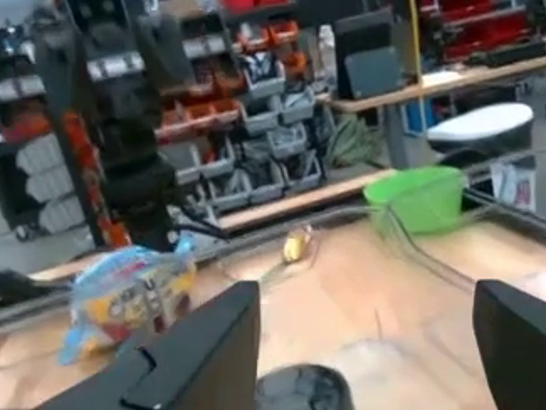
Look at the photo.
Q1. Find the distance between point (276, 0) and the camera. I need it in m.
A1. Approximately 2.187 m.

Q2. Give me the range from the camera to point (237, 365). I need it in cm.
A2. About 8.5 cm.

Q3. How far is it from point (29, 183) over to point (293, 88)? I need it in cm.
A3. Looks like 132.8 cm.

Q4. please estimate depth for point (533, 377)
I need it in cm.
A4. The camera is 7.9 cm from point (533, 377).

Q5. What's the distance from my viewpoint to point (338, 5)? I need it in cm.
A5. Its depth is about 508.0 cm.

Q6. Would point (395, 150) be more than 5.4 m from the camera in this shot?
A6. Nope.

